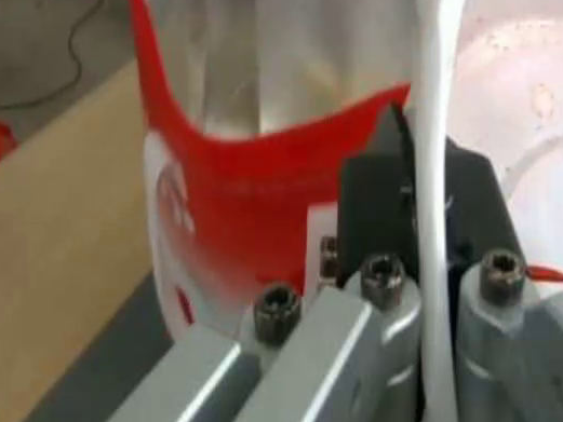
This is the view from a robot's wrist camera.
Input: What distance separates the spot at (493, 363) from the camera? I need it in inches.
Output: The spot at (493, 363) has a depth from the camera of 3.6 in.
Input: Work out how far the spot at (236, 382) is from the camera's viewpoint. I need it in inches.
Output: From where the picture was taken, the spot at (236, 382) is about 3.4 in away.
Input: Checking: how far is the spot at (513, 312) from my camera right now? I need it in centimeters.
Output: The spot at (513, 312) sits 9.1 cm from the camera.
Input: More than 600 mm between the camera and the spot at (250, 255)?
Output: No
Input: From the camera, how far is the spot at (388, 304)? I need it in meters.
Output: The spot at (388, 304) sits 0.096 m from the camera.
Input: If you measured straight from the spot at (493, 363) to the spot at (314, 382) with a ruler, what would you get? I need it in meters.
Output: Between the spot at (493, 363) and the spot at (314, 382), the distance is 0.036 m.
